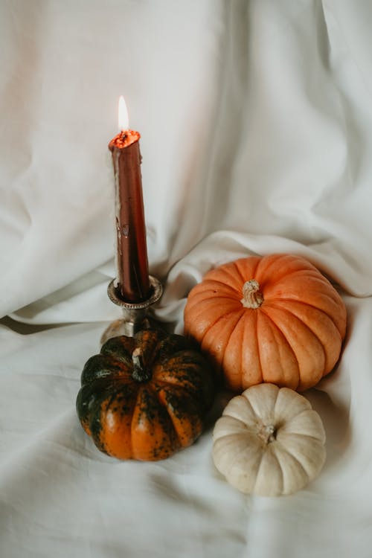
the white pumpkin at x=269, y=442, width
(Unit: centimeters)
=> 7.4 centimeters
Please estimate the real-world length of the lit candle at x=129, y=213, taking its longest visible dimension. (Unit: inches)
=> 5.8 inches
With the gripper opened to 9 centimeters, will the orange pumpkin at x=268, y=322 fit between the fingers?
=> no
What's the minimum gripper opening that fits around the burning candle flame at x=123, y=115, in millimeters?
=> 7 millimeters
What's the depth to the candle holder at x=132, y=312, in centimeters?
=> 65.0 centimeters
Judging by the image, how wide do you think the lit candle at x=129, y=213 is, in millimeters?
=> 19 millimeters
